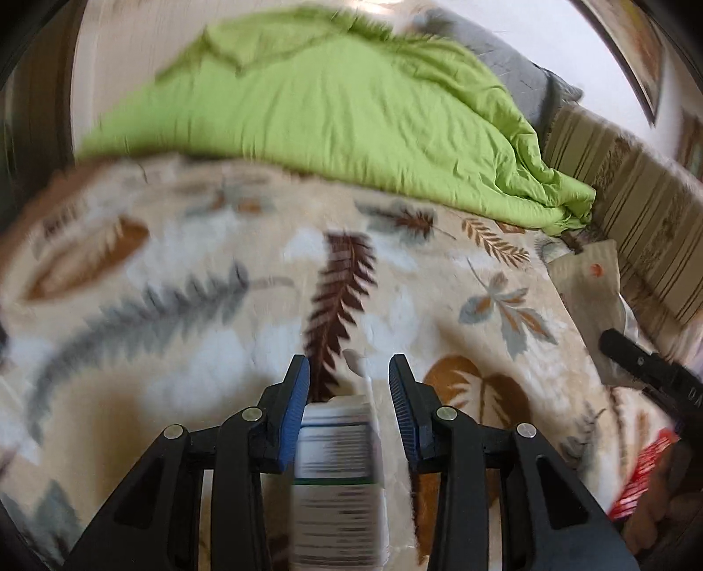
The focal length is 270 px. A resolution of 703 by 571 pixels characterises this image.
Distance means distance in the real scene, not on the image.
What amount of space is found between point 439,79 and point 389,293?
0.658 m

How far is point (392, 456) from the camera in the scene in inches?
5.46

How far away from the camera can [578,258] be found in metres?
0.140

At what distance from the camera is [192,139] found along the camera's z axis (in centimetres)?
32.4

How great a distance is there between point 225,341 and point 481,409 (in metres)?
0.195

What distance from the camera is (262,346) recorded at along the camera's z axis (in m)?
0.171

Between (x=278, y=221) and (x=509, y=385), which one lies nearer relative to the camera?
(x=509, y=385)

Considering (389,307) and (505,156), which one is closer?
(389,307)

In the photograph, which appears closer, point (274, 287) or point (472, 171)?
point (274, 287)

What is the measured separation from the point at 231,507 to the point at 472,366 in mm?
217

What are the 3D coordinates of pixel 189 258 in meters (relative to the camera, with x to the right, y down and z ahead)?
(-0.144, -0.030, 0.211)

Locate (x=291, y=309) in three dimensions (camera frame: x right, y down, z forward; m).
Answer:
(-0.044, 0.013, 0.199)

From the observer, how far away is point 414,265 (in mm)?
301

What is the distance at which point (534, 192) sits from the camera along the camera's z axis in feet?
1.823

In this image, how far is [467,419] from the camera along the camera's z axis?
0.072m

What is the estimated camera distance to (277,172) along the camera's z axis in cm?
38.8

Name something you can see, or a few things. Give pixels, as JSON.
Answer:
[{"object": "blurred white printed box", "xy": [336, 475]}]

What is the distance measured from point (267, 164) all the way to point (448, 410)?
1.398ft
